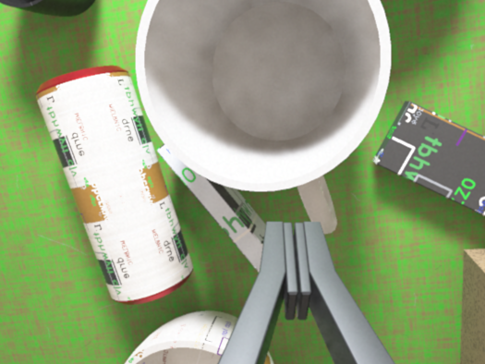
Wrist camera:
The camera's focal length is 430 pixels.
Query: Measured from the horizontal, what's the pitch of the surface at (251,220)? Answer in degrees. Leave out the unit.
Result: 90
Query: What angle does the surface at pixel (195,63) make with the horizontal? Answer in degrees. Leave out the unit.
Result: 83
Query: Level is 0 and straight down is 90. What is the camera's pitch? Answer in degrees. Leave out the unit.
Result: 75
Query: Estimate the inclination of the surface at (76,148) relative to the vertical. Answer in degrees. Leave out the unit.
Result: 84
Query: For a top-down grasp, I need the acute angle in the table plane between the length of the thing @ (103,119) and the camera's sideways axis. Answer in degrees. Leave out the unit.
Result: 74
